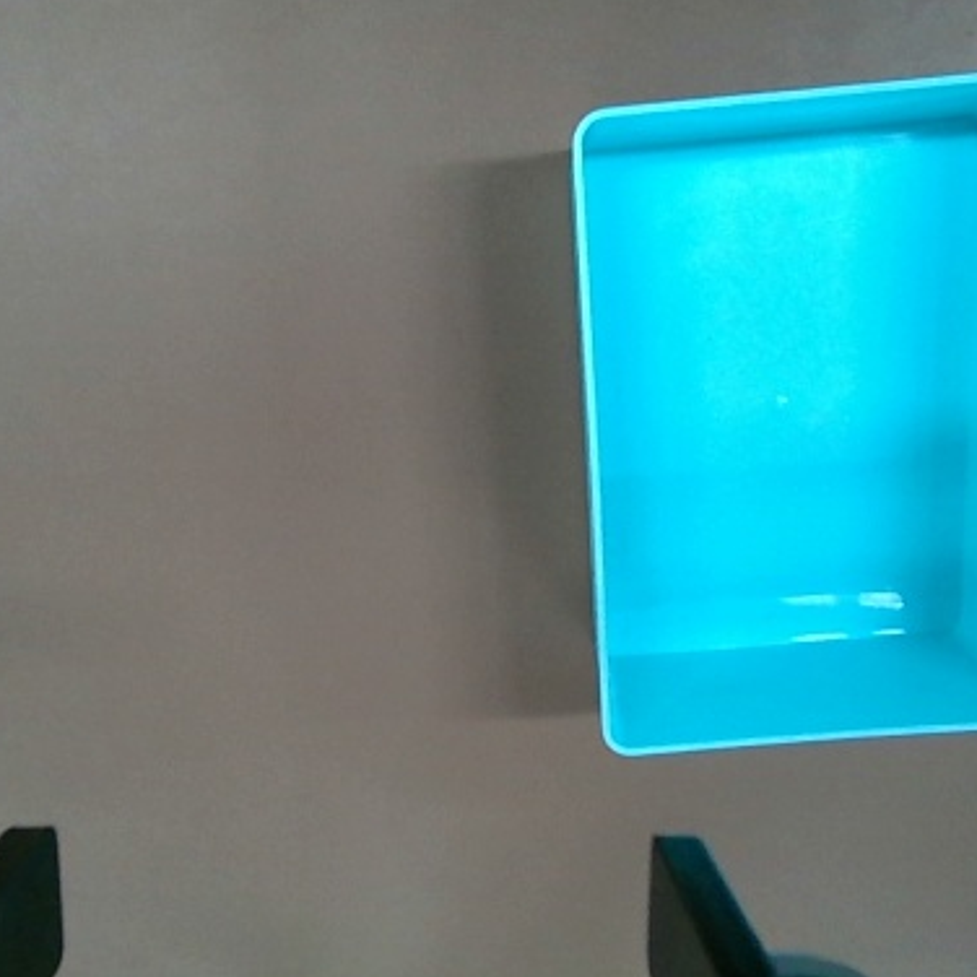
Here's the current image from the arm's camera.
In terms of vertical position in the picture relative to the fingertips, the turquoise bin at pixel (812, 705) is further up.
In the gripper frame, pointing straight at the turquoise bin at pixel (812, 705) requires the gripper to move down.
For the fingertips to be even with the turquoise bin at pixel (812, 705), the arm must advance 37.1 cm.
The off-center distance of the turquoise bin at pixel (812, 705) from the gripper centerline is 22.2 cm to the right.
